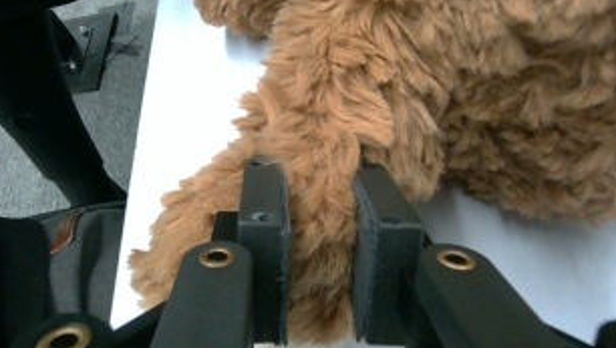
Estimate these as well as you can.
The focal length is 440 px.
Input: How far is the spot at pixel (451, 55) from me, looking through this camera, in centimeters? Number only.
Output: 9.8
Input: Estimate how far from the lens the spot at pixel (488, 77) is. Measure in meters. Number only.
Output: 0.100
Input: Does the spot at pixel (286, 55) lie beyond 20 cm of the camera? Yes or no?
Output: no
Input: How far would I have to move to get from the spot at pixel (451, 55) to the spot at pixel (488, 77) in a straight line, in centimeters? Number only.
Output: 1.0
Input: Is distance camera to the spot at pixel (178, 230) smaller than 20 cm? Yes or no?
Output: yes
